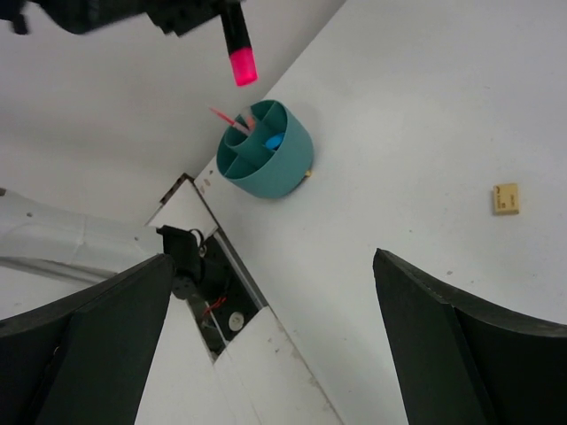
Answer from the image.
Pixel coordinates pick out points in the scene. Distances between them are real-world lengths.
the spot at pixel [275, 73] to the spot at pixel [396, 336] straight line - 737 mm
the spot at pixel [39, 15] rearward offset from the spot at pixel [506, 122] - 114 mm
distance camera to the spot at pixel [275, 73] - 765 mm
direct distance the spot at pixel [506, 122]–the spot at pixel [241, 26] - 331 mm
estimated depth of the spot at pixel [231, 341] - 537 mm
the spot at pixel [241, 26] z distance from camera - 346 mm
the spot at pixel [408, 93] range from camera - 526 mm
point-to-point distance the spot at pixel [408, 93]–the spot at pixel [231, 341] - 464 mm
